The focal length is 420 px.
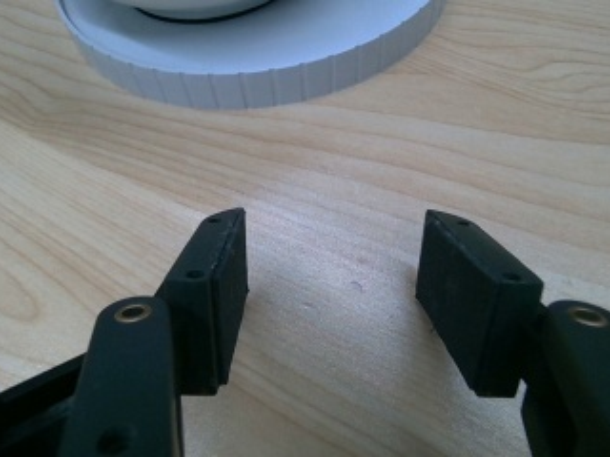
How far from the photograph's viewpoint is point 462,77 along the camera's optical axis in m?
0.148

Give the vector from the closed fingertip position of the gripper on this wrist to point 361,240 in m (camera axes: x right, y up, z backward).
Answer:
(0.008, 0.003, -0.006)

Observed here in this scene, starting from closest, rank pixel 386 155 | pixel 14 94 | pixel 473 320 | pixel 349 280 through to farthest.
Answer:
pixel 473 320
pixel 349 280
pixel 386 155
pixel 14 94

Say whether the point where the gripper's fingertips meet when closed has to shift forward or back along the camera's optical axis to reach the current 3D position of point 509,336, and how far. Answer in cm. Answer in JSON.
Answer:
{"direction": "back", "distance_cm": 4.3}

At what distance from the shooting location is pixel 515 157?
13.0 centimetres

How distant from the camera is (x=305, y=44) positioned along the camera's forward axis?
0.140 m

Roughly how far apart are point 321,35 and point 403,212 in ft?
0.226

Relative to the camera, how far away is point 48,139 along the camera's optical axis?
0.476 feet

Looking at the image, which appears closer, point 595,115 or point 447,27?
point 595,115

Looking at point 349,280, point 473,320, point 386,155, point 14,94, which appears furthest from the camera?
point 14,94

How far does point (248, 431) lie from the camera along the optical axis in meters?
0.095

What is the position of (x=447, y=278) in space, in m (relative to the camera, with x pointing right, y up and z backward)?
(0.028, -0.010, -0.082)

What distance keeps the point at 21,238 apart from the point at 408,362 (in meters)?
0.118

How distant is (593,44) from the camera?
15.3 centimetres

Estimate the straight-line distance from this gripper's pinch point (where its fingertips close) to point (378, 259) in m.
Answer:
0.013

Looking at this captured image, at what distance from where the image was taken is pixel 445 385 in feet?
0.321

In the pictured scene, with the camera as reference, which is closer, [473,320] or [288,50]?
[473,320]

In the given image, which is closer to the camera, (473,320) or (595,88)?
(473,320)

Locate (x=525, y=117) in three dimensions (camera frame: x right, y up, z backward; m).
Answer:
(0.073, 0.037, -0.138)

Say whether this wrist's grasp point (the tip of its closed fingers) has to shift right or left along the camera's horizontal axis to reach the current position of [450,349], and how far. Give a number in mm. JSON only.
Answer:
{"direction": "right", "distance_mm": 21}

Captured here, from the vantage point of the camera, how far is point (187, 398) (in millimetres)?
99

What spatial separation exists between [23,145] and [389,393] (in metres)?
0.145

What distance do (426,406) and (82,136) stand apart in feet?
0.454

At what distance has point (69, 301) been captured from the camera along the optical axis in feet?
0.374

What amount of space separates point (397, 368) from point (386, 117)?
8.2cm

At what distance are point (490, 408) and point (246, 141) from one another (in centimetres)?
10.4

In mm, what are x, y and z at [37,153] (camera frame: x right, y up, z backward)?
(-93, 26, -142)
